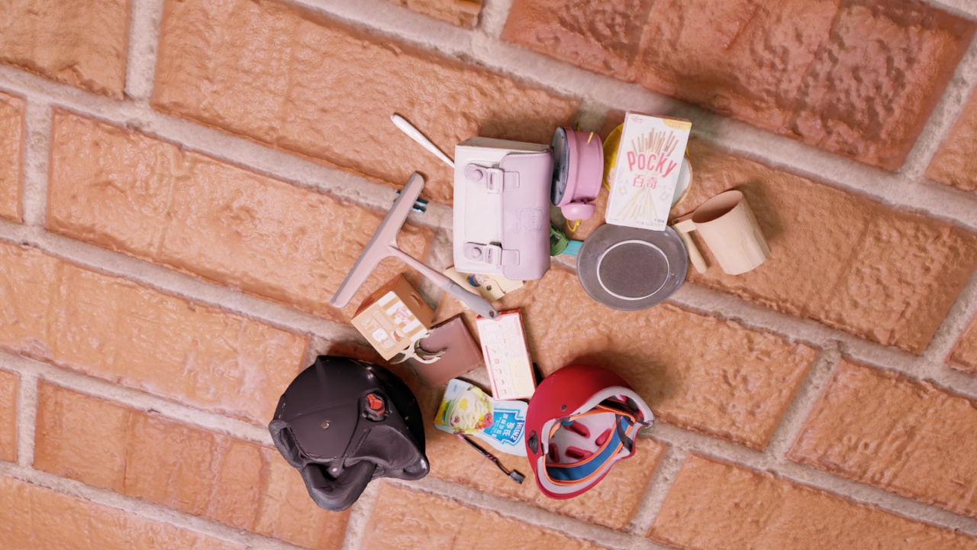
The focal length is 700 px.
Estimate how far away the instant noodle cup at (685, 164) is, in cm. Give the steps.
Opposite edges: (603, 154), (692, 177)
True size ≈ 13.6 cm
Size in pixels = √((692 − 603)² + (177 − 154)²) = 92 px
Distance from the camera = focal length × true size / size in pixels = 700 × 13.6 / 92 = 103.5 cm
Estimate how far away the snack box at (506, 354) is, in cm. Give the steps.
Opposite edges: (501, 311), (521, 399)
True size ≈ 15.4 cm
Size in pixels = √((521 − 501)² + (399 − 311)²) = 90 px
Distance from the camera = focal length × true size / size in pixels = 700 × 15.4 / 90 = 119.8 cm
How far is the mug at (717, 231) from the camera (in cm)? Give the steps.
Opposite edges: (709, 199), (748, 272)
True size ≈ 12.9 cm
Size in pixels = √((748 − 709)² + (272 − 199)²) = 83 px
Distance from the camera = focal length × true size / size in pixels = 700 × 12.9 / 83 = 108.8 cm
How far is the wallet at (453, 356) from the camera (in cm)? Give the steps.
Opposite edges: (414, 369), (473, 337)
True size ≈ 11.8 cm
Size in pixels = √((473 − 414)² + (369 − 337)²) = 67 px
Distance from the camera = focal length × true size / size in pixels = 700 × 11.8 / 67 = 123.3 cm
